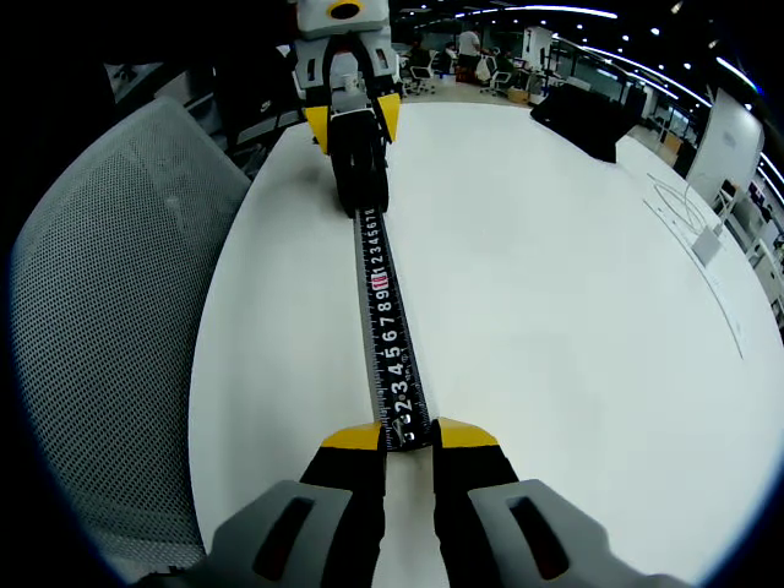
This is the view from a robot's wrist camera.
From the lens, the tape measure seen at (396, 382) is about 131 mm away.
